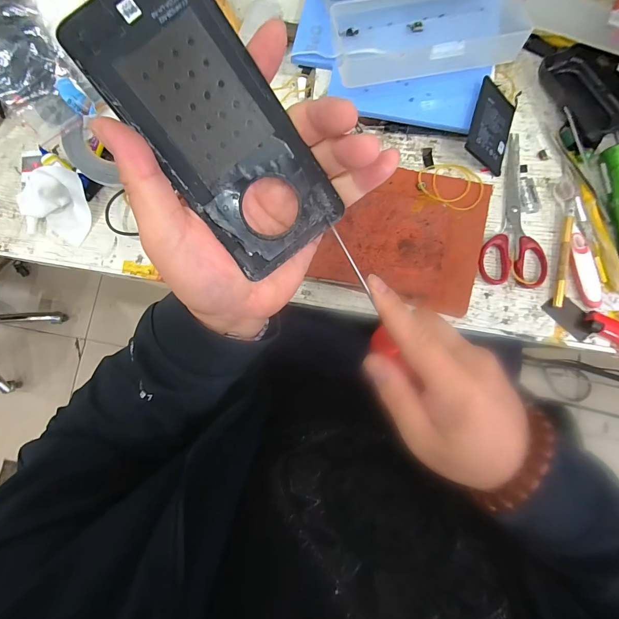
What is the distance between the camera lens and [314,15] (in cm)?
36.3

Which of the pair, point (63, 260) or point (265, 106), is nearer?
point (265, 106)

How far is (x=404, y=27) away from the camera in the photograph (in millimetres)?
358

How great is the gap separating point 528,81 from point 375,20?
0.190m

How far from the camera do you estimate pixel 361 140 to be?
6.02 inches

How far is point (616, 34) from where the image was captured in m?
0.356

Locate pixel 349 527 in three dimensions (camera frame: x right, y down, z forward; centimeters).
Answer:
(2.7, 15.5, 24.8)

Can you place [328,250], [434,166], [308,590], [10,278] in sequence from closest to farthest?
[308,590], [328,250], [434,166], [10,278]

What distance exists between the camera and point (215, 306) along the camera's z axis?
186 millimetres

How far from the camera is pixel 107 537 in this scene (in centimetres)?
18.5

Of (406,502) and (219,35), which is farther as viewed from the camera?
(406,502)

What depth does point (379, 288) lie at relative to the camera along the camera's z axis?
0.741 feet

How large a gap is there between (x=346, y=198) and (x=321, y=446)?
0.787 feet

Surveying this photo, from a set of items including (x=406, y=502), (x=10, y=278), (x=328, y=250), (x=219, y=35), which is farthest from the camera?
(x=10, y=278)

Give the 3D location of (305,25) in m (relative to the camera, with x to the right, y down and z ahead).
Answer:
(-0.006, -0.328, 0.362)

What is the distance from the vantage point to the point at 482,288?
1.192 feet

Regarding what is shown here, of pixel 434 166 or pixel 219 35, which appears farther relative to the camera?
pixel 434 166

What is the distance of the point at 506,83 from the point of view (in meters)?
0.386

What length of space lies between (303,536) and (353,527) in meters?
0.048

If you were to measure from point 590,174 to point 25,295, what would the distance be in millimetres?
1619

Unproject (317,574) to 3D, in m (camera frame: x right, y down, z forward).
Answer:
(0.003, 0.154, 0.203)

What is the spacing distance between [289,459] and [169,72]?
0.290m

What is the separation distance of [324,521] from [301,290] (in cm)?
20.7
